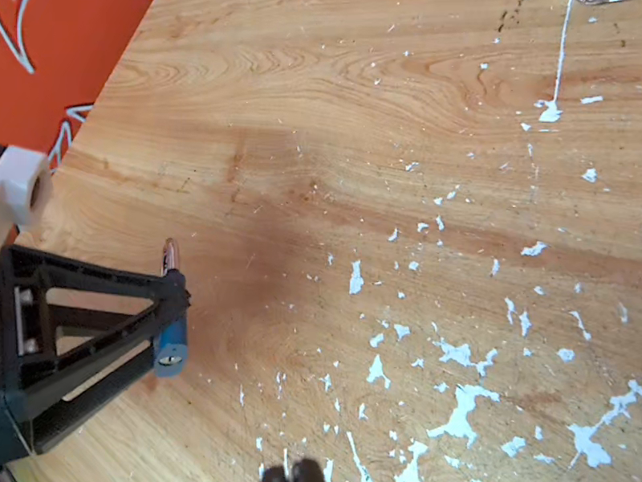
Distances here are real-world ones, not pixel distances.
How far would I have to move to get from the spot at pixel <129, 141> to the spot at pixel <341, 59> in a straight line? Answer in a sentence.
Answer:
The Euclidean distance from the spot at pixel <129, 141> to the spot at pixel <341, 59> measures 0.270m.
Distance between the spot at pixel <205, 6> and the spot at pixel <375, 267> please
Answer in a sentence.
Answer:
The direct distance between the spot at pixel <205, 6> and the spot at pixel <375, 267> works out to 0.420m.
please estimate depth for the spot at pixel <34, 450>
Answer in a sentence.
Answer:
In this image, the depth of the spot at pixel <34, 450> is roughly 0.244m.
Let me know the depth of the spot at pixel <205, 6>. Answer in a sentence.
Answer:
The camera is separated from the spot at pixel <205, 6> by 0.601m.
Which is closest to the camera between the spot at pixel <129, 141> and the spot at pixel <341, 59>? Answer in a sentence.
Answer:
Measured from the camera, the closer of the spot at pixel <129, 141> and the spot at pixel <341, 59> is the spot at pixel <341, 59>.
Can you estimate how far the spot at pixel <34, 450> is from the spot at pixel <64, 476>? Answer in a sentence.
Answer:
The vector from the spot at pixel <64, 476> to the spot at pixel <34, 450> has a length of 0.192m.
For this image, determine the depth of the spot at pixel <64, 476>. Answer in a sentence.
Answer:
As far as I can tell, the spot at pixel <64, 476> is 0.409m from the camera.
